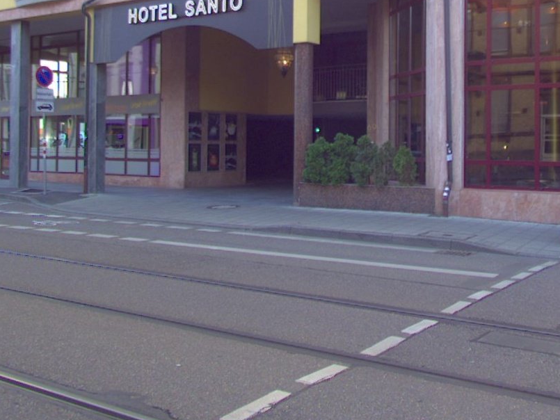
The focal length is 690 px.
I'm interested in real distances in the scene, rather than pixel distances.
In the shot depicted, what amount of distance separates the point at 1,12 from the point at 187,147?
273 inches

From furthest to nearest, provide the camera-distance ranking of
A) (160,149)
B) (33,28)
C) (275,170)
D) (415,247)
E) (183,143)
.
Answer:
(275,170), (160,149), (33,28), (183,143), (415,247)

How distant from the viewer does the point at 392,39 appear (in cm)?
1578

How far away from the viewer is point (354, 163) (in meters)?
14.2

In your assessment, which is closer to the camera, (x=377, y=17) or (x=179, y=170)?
(x=377, y=17)

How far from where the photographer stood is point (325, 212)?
14338 mm

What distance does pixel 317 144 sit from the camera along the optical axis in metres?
14.8

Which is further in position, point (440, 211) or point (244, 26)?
point (244, 26)

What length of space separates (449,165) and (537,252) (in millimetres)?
3270

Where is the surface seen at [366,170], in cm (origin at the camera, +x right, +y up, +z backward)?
(178, 79, -1409)

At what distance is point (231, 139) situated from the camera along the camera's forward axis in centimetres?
2265

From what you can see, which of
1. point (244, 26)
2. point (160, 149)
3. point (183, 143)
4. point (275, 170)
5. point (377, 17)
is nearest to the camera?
point (244, 26)

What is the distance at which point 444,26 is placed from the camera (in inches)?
503

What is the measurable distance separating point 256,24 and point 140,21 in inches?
147

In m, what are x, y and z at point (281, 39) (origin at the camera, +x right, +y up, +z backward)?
(0.03, 3.66, -15.09)

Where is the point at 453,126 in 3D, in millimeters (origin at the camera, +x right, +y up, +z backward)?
(3286, 1527, -12851)

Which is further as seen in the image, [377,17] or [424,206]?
[377,17]

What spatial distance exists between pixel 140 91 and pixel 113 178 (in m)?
2.88

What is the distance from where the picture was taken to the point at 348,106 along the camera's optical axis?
71.0ft

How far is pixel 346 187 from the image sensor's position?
1437cm

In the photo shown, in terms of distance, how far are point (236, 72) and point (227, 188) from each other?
3.80 meters

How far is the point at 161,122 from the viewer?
1022 inches

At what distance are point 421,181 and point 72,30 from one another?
14174mm
